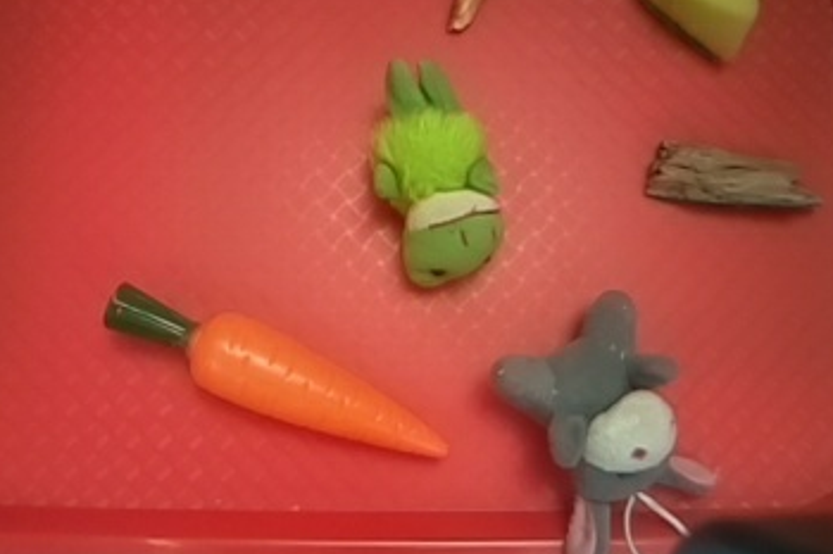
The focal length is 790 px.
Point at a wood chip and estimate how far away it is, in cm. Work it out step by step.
Location: (731, 177)
Opposite edges: (649, 169), (807, 189)
Apparent size = sqrt((807 - 649)^2 + (189 - 169)^2) = 159 px
Actual size: about 6.1 cm
Distance = focal length * actual size / apparent size = 790 * 6.1 / 159 = 30.3 cm
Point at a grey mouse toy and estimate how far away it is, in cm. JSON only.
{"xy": [596, 405], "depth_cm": 25.8}
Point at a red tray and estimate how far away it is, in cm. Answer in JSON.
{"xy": [129, 46], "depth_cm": 30.3}
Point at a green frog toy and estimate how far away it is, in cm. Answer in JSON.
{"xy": [436, 172], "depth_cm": 26.9}
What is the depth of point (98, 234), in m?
0.294
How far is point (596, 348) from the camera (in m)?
0.267
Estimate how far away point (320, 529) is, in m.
0.274
